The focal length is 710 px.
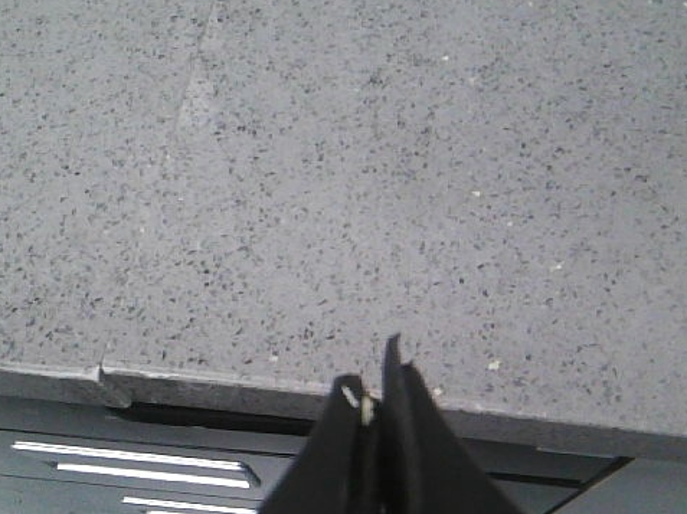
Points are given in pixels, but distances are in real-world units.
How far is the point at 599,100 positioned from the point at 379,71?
0.097 metres

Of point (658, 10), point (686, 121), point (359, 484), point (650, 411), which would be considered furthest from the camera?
point (658, 10)

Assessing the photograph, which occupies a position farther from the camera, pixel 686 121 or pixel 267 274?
pixel 686 121

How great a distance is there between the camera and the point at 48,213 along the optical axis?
0.288m

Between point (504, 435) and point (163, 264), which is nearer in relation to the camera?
point (504, 435)

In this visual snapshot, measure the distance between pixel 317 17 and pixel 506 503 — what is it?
29.1 centimetres

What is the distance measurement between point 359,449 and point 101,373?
0.634 ft

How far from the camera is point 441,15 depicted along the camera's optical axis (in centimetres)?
33.0

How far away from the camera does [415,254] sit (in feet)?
0.898

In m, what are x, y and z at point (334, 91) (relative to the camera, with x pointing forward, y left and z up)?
(0.311, 0.004, 0.073)

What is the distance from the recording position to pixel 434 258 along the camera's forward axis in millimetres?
273

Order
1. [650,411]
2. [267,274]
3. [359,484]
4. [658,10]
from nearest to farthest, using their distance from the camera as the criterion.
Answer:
[359,484] → [650,411] → [267,274] → [658,10]

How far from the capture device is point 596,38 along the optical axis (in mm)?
321

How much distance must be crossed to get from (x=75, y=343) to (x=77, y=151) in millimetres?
86

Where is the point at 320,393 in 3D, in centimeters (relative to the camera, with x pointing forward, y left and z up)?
(25.0, 0.8, -4.8)

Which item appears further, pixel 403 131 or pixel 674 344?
pixel 403 131

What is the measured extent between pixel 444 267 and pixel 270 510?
201mm

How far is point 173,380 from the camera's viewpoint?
0.257 m

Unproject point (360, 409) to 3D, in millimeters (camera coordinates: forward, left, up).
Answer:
(99, -2, -21)

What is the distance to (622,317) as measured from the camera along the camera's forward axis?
259 millimetres

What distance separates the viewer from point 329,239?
0.278 metres

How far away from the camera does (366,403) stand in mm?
101

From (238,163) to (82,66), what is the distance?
0.091 metres
